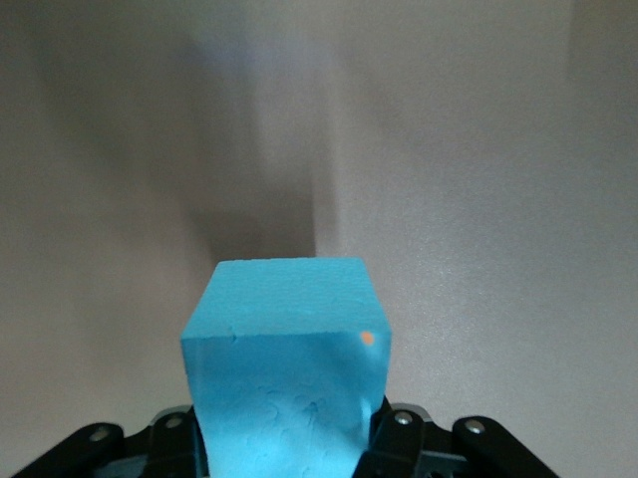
* **distance camera to pixel [104, 45]:** 0.208 meters.
* **pixel [399, 375] distance from viewpoint:** 0.250 meters.
* **pixel [307, 456] distance to camera:** 0.118 meters.
* **pixel [206, 367] distance from viewpoint:** 0.107 meters.
* **3D distance between pixel [307, 456] and pixel [104, 45]:** 0.226 meters.
* **3D dist pixel [182, 53] to pixel [471, 109]:** 0.161 meters.
* **pixel [182, 53] distance to camera:** 0.208 meters.
